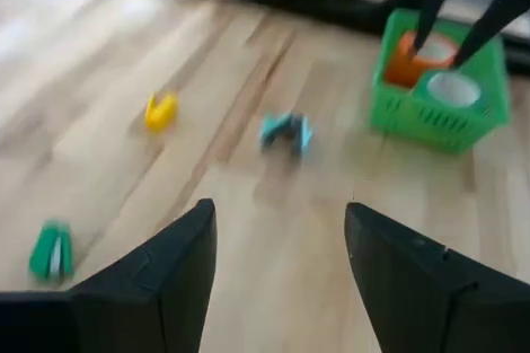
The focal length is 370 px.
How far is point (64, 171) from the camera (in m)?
0.297
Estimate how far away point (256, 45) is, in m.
0.441
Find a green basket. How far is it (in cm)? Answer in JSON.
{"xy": [424, 121], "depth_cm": 33.3}
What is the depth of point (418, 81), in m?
0.342
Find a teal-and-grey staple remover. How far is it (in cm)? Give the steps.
Location: (286, 132)
Opposite edges: (261, 126), (309, 138)
Apparent size = √((309 - 261)² + (138 - 126)²) = 49 px
Physical size ≈ 4.5 cm
Distance from the camera = focal length × physical size / apparent size = 370 × 4.5 / 49 = 34.0 cm
